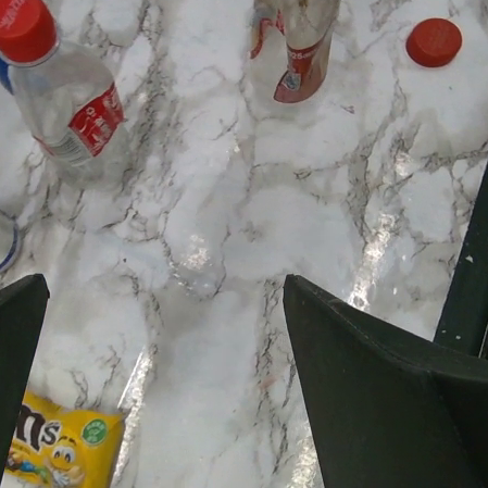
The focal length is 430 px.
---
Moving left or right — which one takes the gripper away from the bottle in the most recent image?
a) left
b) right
b) right
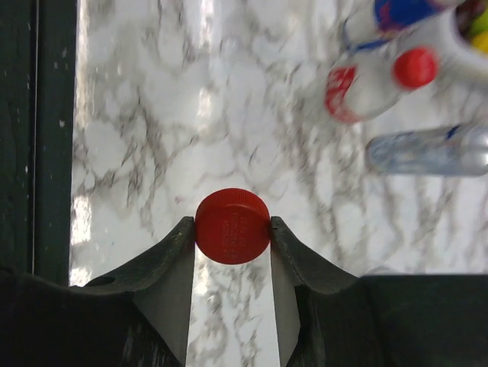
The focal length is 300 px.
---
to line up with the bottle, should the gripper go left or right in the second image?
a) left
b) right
b) right
